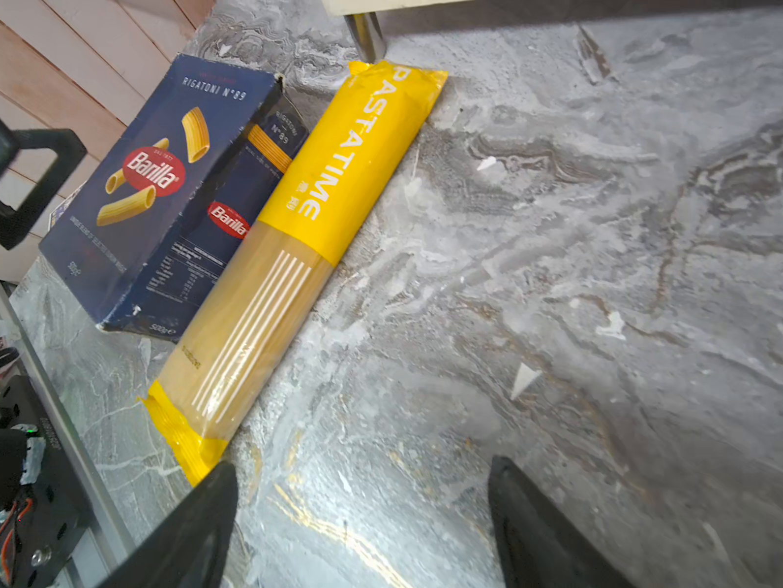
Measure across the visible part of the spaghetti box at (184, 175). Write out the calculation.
Actual span ≈ 19.3 cm
Edges: (91, 317), (255, 70)
Apparent span = √((255 − 91)² + (317 − 70)²) = 296 px
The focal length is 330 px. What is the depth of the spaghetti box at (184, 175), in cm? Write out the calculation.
Distance = focal length × actual span ÷ apparent span = 330 × 19.3 ÷ 296 = 21.5 cm
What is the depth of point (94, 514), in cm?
24.9
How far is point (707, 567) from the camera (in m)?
0.126
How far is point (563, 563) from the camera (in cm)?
6.3
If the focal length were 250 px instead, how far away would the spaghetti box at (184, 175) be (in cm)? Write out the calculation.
Distance = focal length × actual span ÷ apparent span = 250 × 19.3 ÷ 296 = 16.3 cm
